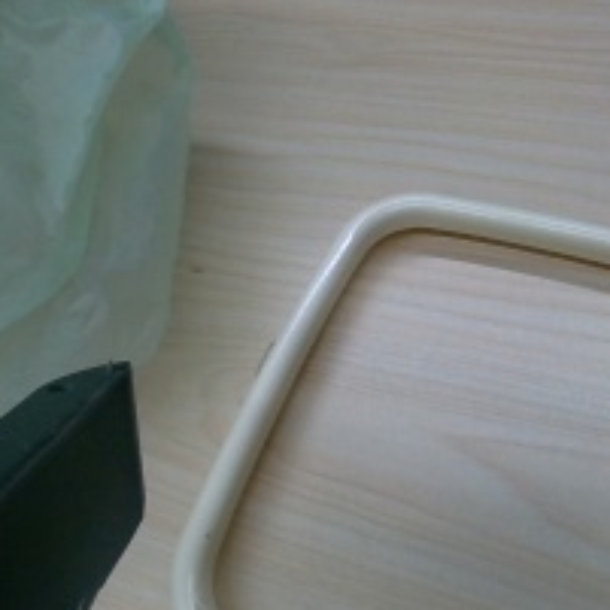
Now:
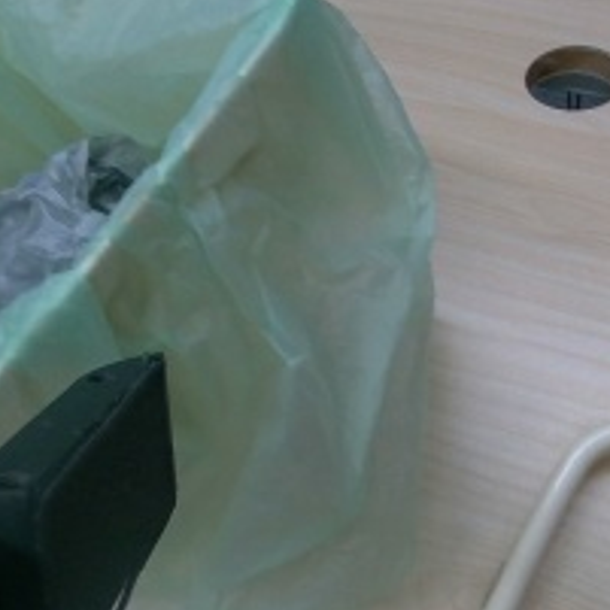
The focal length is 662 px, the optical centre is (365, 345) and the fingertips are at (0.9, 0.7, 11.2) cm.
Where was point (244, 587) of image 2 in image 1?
out of view
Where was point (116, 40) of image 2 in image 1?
out of view
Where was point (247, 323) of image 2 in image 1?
out of view
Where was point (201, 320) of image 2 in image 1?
out of view
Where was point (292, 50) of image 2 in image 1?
out of view
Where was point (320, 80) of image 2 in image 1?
out of view
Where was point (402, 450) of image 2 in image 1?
[138, 214]
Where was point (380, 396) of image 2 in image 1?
[89, 143]
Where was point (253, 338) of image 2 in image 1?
out of view
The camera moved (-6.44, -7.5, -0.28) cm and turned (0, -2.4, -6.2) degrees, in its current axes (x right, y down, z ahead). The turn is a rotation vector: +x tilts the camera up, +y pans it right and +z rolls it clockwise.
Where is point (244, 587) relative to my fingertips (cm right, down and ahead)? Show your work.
In image 1: out of view, so can't triangulate
Depth by eye ≈ 18.7 cm
Right of the camera = (x - centre x) * depth / focal length = (244 - 365) * 18.7 / 662 = -3.4 cm
Down from the camera = (y - centre y) * depth / focal length = (587 - 345) * 18.7 / 662 = 6.8 cm
From the fingertips = (right, down, depth) - fingertips = (-3.4, 6.8, 18.7) - (0.9, 0.7, 11.2) = (-4.3, 6.1, 7.5) cm
Is that point where the fingertips would close? no
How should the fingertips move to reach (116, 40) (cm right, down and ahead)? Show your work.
In image 1: out of view, so can't triangulate
Depth by eye ≈ 18.3 cm
Right of the camera = (x - centre x) * depth / focal length = (116 - 365) * 18.3 / 662 = -6.9 cm
Down from the camera = (y - centre y) * depth / focal length = (40 - 345) * 18.3 / 662 = -8.4 cm
From the fingertips = (right, down, depth) - fingertips = (-6.9, -8.4, 18.3) - (0.9, 0.7, 11.2) = (-7.8, -9.1, 7.1) cm
Is that point where the fingertips would close? no
